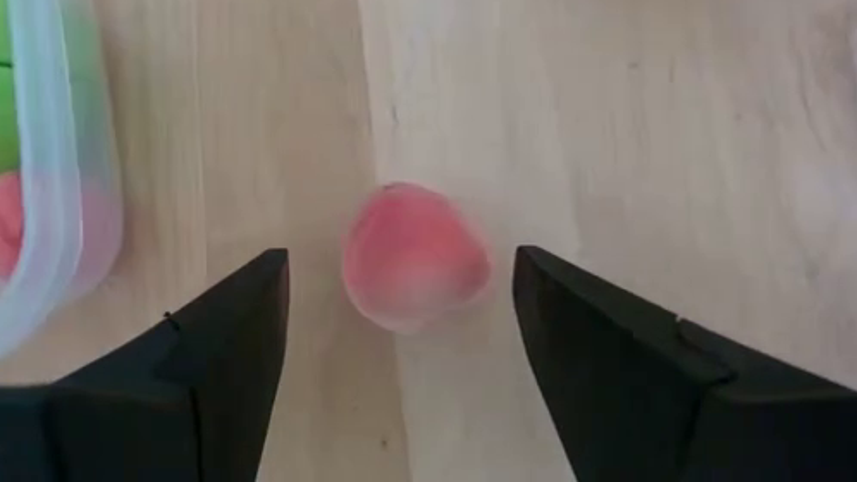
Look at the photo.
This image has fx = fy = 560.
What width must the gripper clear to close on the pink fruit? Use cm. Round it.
roughly 3 cm
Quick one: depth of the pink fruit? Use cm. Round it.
I'd estimate 12 cm.
